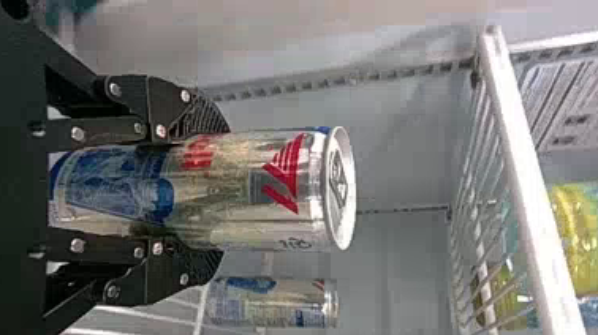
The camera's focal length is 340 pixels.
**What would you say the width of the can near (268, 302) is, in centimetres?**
4.7 cm.

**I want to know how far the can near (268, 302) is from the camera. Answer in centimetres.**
35.0 cm.

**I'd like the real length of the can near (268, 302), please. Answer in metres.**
0.135 m.

